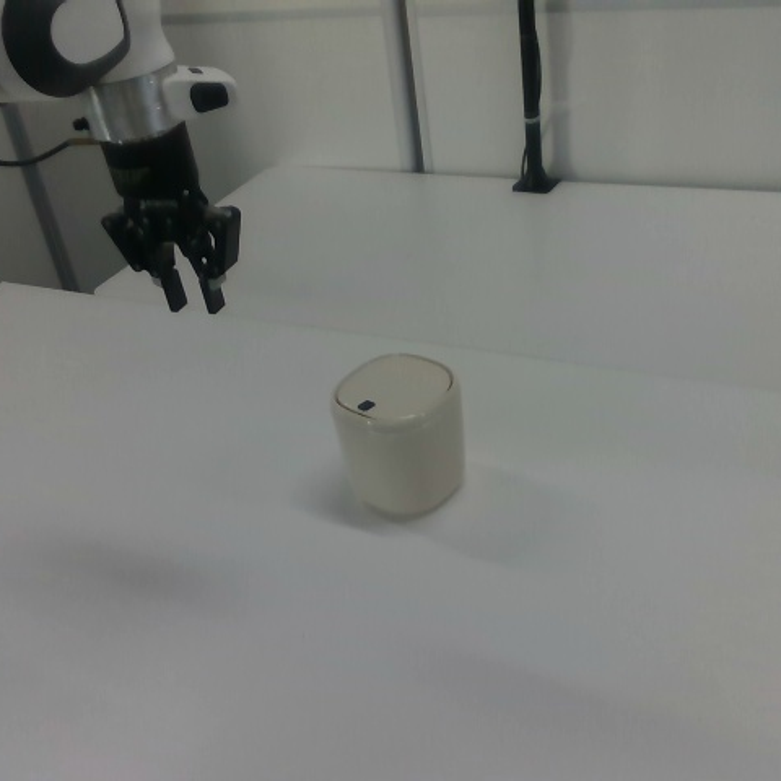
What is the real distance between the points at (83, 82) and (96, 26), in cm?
4.1
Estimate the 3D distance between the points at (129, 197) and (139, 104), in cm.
8.6
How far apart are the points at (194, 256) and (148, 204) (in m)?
0.06
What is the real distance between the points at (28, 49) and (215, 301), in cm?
29.5
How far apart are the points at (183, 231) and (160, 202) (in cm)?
3.3
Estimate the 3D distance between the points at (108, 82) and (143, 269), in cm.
19.1
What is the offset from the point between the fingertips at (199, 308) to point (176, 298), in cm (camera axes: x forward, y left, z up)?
-0.1, 2.2, 0.9
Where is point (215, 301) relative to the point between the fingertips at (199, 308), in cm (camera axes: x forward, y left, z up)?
-2.2, -2.0, 0.4
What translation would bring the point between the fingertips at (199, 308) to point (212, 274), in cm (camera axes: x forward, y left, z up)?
-4.0, -2.0, 2.8
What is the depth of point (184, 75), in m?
0.83
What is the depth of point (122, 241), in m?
0.93
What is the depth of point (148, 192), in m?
0.85
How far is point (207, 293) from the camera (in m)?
0.92
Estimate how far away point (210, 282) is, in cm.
92.0
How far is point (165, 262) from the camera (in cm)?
94.0
